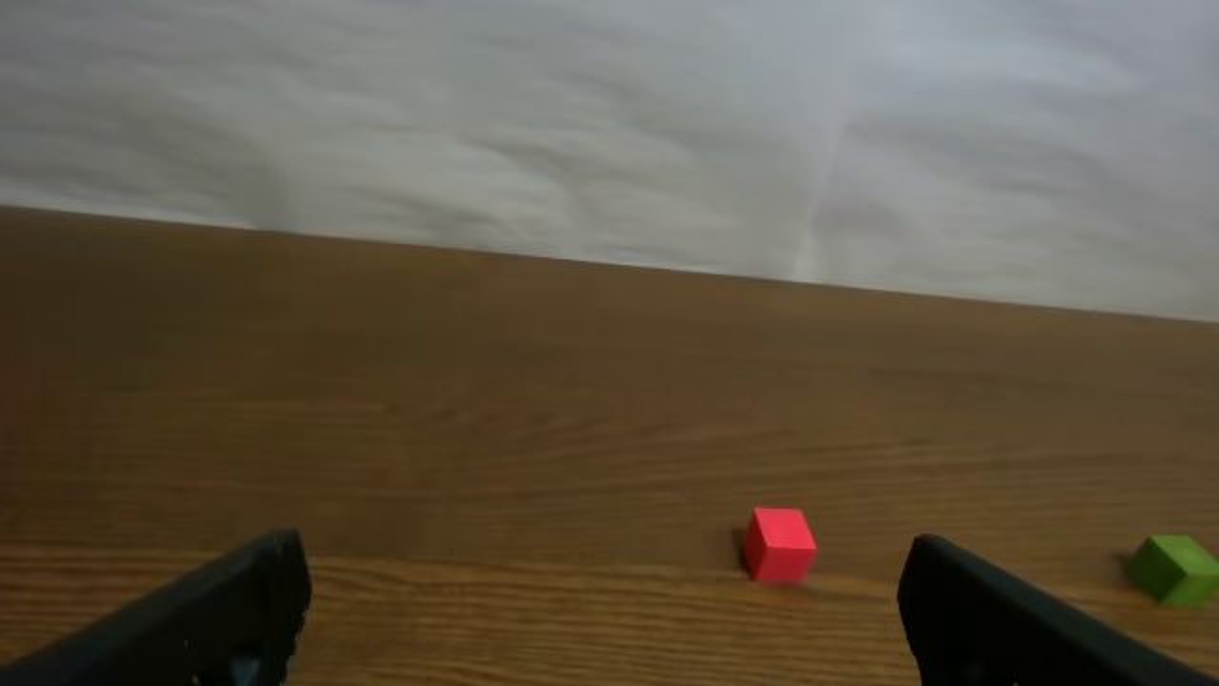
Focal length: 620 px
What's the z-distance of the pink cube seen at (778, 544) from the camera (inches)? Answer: 12.0 in
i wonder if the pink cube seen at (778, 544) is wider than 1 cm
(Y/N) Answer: Y
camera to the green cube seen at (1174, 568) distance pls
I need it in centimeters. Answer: 33.0 cm
